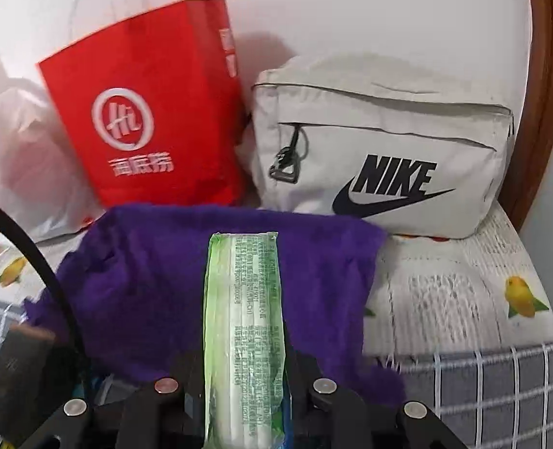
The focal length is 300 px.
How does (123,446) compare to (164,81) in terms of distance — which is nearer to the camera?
(123,446)

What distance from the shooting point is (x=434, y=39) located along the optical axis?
0.34 metres

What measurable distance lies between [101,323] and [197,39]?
314mm

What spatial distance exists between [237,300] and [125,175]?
1.147 feet

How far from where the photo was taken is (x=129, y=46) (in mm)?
246

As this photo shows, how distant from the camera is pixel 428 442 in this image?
51 millimetres

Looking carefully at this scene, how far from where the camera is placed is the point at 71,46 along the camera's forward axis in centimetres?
24.3

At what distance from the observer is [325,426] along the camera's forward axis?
0.07 metres

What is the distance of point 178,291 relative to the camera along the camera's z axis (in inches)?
11.85

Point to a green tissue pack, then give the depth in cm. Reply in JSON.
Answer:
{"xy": [242, 336], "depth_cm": 8.1}

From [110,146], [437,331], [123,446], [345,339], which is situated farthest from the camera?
[110,146]

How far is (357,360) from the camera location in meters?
0.20

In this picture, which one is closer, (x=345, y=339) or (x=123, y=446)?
(x=123, y=446)

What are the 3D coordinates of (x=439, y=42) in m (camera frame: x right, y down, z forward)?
(0.250, -0.277, 0.336)

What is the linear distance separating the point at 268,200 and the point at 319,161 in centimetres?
8.0

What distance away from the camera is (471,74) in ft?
1.17

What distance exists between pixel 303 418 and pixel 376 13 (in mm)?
457

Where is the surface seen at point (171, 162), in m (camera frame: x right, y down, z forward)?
(-0.126, -0.077, 0.341)
